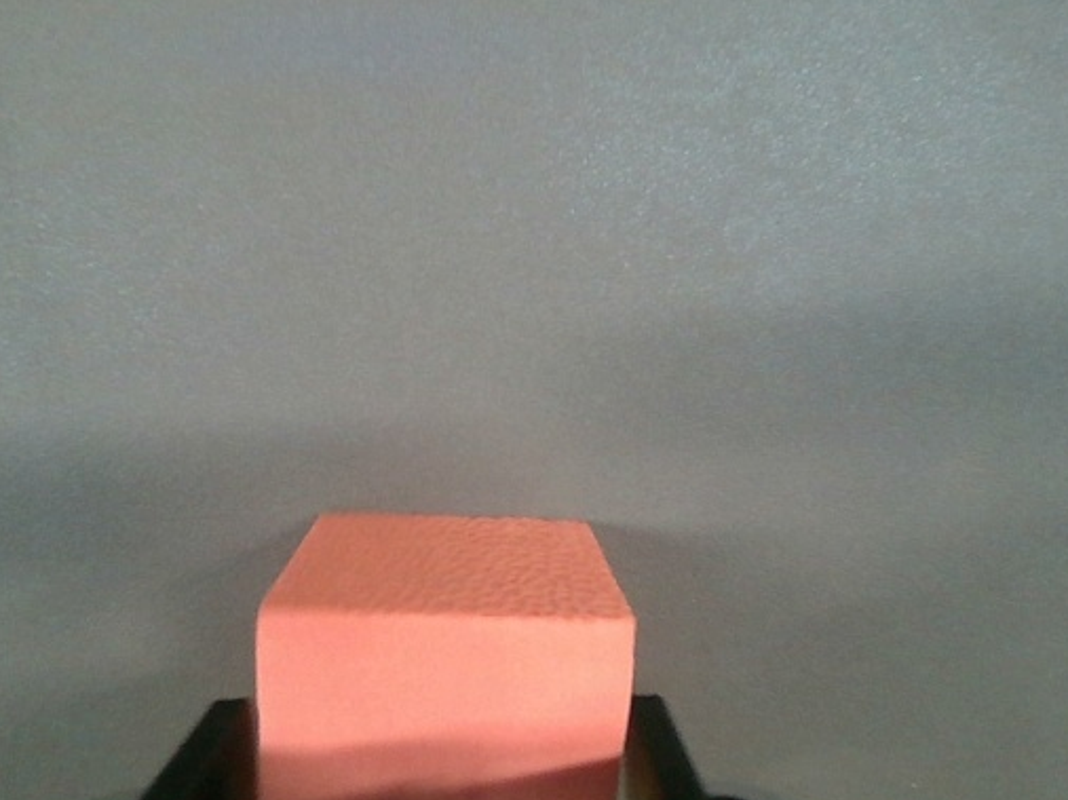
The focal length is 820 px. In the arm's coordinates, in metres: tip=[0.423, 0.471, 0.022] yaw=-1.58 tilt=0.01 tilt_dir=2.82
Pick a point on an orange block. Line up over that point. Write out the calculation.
Orange block: pixel (442, 710)
Where the gripper would land: (440, 722)
Offset right in the image ≈ 0.002 m
Offset up in the image ≈ 0.018 m
Image right, in the arm's axes = (cos(yaw), sin(yaw)) = (cos(-1.58), sin(-1.58)) = (-0.009, -1.000)
Image up, in the arm's axes = (-sin(yaw), cos(yaw)) = (1.000, -0.009)
Move = offset right × image right + offset up × image up = 0.002 × (-0.009, -1.000) + 0.018 × (1.000, -0.009) = (0.018, -0.002) m
New position = tip + move = (0.423, 0.471) + (0.018, -0.002) = (0.441, 0.469) m
Length of the move = √(0.018² + (-0.002)²) = 0.018 m
Already lined up (within 0.02 m)? 0.018 < 0.02, so yes
